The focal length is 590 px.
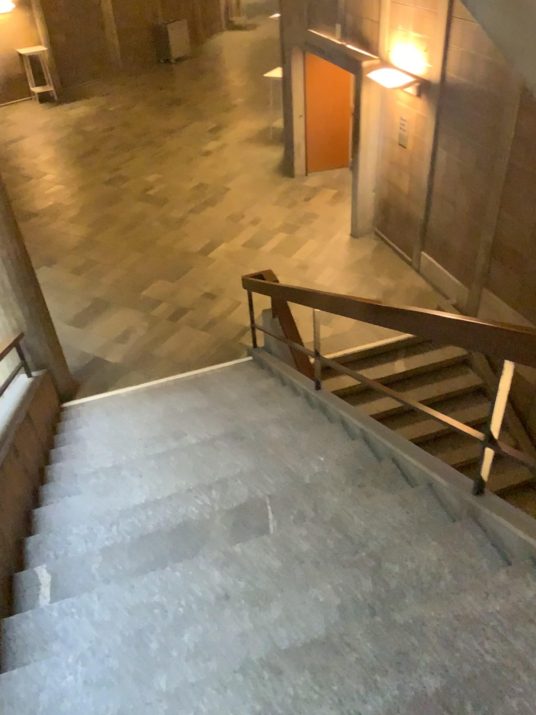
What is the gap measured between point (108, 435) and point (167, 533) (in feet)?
6.01

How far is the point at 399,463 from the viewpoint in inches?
123

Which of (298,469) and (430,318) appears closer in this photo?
(430,318)

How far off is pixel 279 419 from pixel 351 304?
1.48 m

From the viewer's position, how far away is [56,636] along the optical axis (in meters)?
2.25

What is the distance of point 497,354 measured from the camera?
2084 millimetres

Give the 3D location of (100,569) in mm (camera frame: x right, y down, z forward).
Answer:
(-746, 987, 2658)

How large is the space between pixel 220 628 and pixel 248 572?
0.33 m

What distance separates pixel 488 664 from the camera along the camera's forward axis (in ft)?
5.77

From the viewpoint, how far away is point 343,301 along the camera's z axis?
3053 mm

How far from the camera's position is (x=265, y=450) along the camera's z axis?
3.72m

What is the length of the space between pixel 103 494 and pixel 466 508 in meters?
2.06

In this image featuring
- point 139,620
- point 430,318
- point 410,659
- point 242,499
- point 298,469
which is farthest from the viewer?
point 298,469

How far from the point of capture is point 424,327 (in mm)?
2486

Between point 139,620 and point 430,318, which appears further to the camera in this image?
point 430,318

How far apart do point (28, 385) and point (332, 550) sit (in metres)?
3.04

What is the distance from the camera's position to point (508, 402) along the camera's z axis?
7.11 ft

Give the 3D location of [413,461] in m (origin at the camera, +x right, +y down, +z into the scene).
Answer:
(0.73, 0.55, 2.94)

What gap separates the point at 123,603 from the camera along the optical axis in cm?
239

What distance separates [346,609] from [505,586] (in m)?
0.57

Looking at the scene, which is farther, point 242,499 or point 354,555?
point 242,499

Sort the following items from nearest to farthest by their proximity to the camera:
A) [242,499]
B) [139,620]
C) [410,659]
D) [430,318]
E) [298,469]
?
[410,659]
[139,620]
[430,318]
[242,499]
[298,469]

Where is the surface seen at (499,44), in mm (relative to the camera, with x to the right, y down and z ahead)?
(769, -1007, 1955)
